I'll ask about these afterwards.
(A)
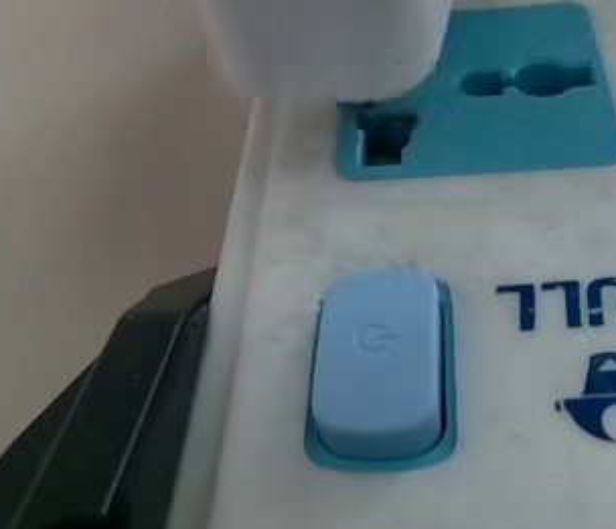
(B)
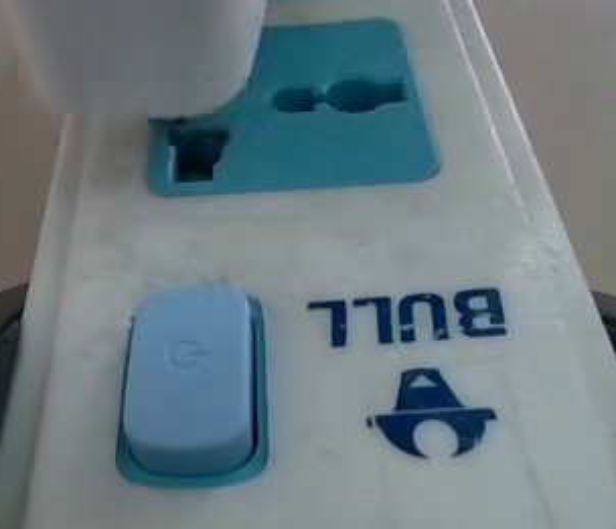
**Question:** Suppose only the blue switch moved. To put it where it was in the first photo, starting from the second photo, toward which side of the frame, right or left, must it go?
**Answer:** right

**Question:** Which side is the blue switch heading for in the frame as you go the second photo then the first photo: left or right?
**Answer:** right

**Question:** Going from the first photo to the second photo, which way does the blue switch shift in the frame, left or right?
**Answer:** left

